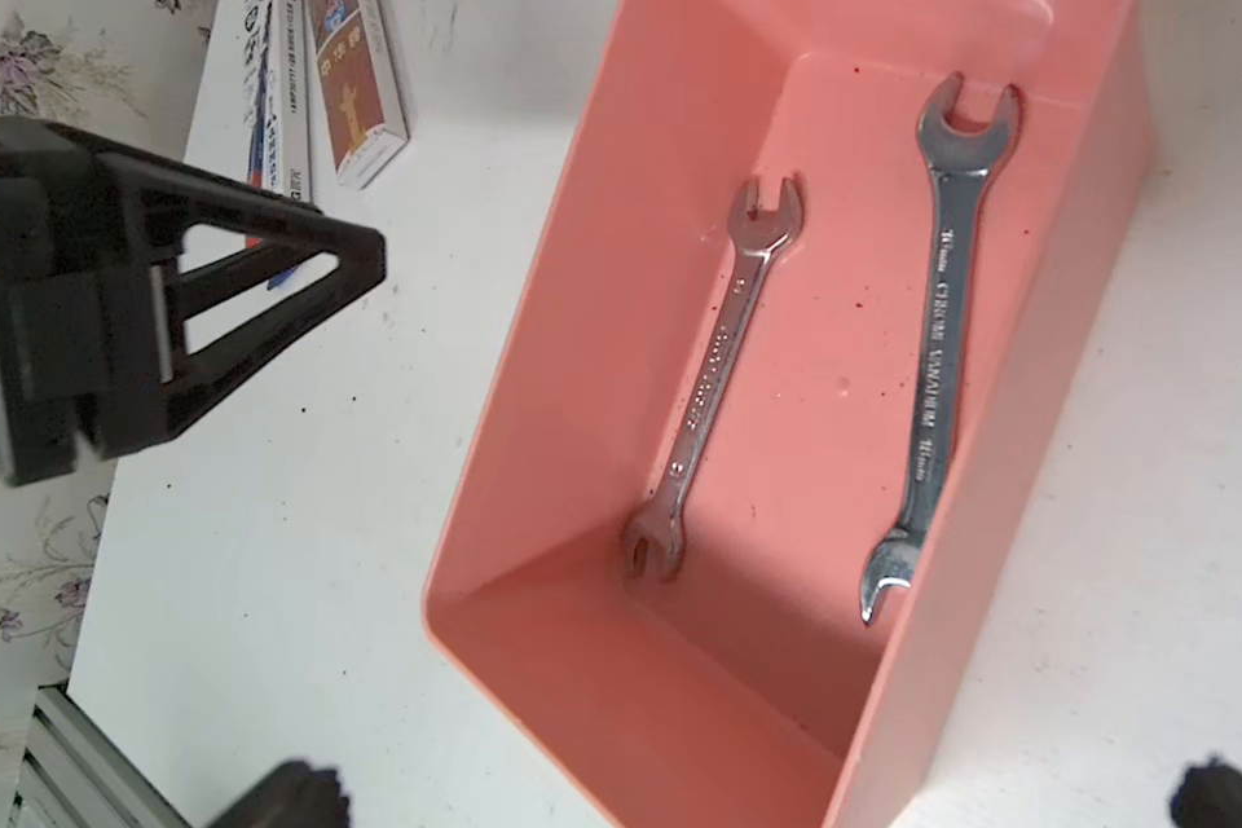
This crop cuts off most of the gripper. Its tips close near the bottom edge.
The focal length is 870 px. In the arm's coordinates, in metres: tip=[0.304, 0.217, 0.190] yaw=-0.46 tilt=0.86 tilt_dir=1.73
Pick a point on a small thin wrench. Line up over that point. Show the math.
Small thin wrench: pixel (758, 232)
Spot straight below the gripper: (1105, 633)
Error right in the image: about -0.112 m
Error up in the image: about 0.127 m
Image right, in the arm's axes = (cos(yaw), sin(yaw)) = (cos(-0.46), sin(-0.46)) = (0.896, -0.444)
Image up, in the arm's axes = (-sin(yaw), cos(yaw)) = (0.444, 0.896)
Move = error right * image right + error up * image up = -0.112 * (0.896, -0.444) + 0.127 * (0.444, 0.896) = (-0.044, 0.164) m
Target = tip + move = (0.304, 0.217) + (-0.044, 0.164) = (0.260, 0.381) m
Length of the move = sqrt((-0.044)^2 + 0.164^2) = 0.170 m
Lined up already (within 0.02 m)? 0.170 >= 0.02, so no
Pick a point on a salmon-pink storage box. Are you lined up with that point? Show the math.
Salmon-pink storage box: pixel (741, 717)
Spot straight below the gripper: (1105, 633)
Error right in the image: about -0.115 m
Error up in the image: about -0.032 m
Image right, in the arm's axes = (cos(yaw), sin(yaw)) = (cos(-0.46), sin(-0.46)) = (0.896, -0.444)
Image up, in the arm's axes = (-sin(yaw), cos(yaw)) = (0.444, 0.896)
Move = error right * image right + error up * image up = -0.115 * (0.896, -0.444) + (-0.032) * (0.444, 0.896) = (-0.117, 0.022) m
Target = tip + move = (0.304, 0.217) + (-0.117, 0.022) = (0.187, 0.239) m
Length of the move = sqrt((-0.117)^2 + 0.022^2) = 0.119 m
Lined up (within 0.02 m)? 0.119 >= 0.02, so no
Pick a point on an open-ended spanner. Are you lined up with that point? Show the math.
Open-ended spanner: pixel (965, 155)
Spot straight below the gripper: (1105, 633)
Error right in the image: about -0.032 m
Error up in the image: about 0.138 m
Image right, in the arm's axes = (cos(yaw), sin(yaw)) = (cos(-0.46), sin(-0.46)) = (0.896, -0.444)
Image up, in the arm's axes = (-sin(yaw), cos(yaw)) = (0.444, 0.896)
Move = error right * image right + error up * image up = -0.032 * (0.896, -0.444) + 0.138 * (0.444, 0.896) = (0.033, 0.138) m
Target = tip + move = (0.304, 0.217) + (0.033, 0.138) = (0.337, 0.355) m
Length of the move = sqrt(0.033^2 + 0.138^2) = 0.142 m
Lined up (within 0.02 m)? 0.142 >= 0.02, so no
